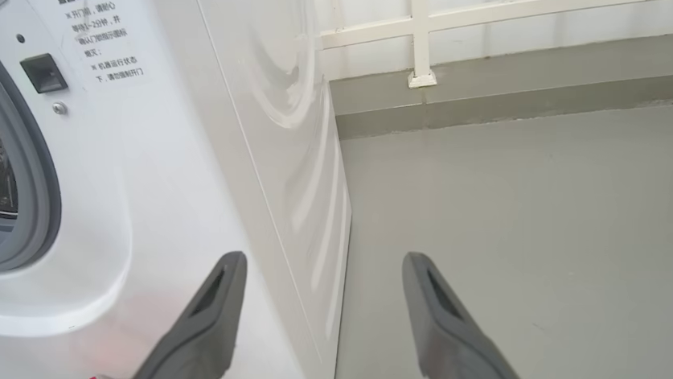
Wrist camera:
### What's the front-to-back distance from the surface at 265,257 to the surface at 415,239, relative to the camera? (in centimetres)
Roughly 37 centimeters.

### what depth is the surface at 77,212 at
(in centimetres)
Roughly 29 centimeters.

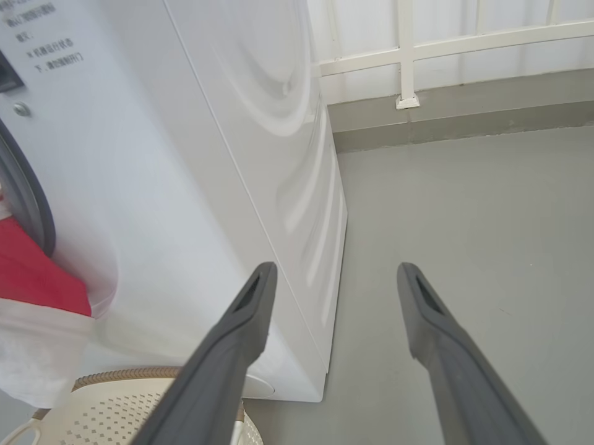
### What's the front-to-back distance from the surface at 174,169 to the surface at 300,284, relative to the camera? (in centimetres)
Roughly 17 centimeters.

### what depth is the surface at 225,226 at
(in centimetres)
Roughly 21 centimeters.

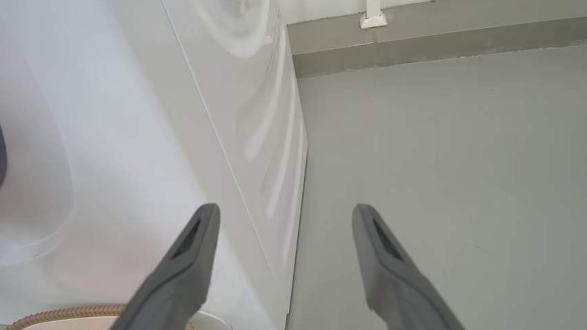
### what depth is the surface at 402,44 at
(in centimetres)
Roughly 79 centimeters.

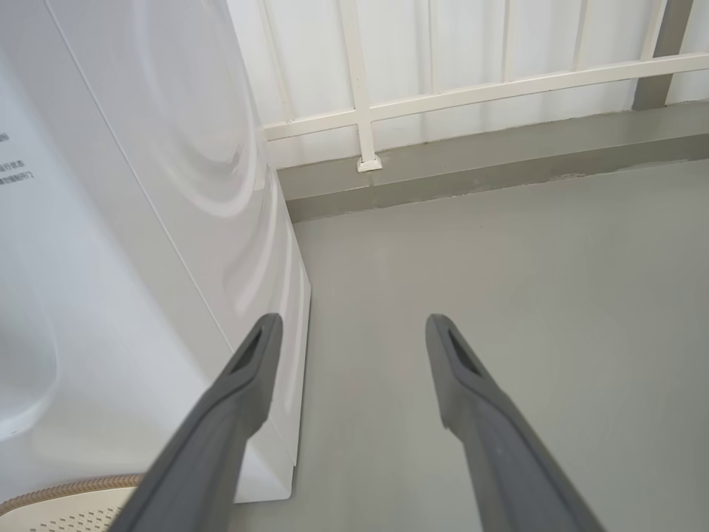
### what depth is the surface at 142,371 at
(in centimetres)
Roughly 27 centimeters.

